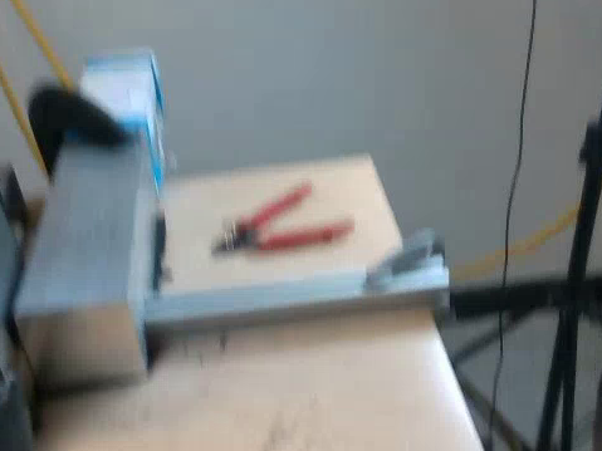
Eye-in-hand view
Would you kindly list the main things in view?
Red-handled tool, silver bar, grey block-like object, blue and white box, wooden surface, black stand, cables
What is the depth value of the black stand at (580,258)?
around 103.6 centimetres
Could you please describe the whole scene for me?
The photo is blurry and shows a pale wooden work surface against a plain grey wall. A tool with red handles lies open behind a silver bar, with a grey block-like object and a blue and white box on the left. On the right are a black stand and a thin dark cable, and yellow cables or cords can be seen in the background.
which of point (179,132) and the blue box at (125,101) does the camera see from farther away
point (179,132)
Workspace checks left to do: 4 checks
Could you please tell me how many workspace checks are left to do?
4 checks
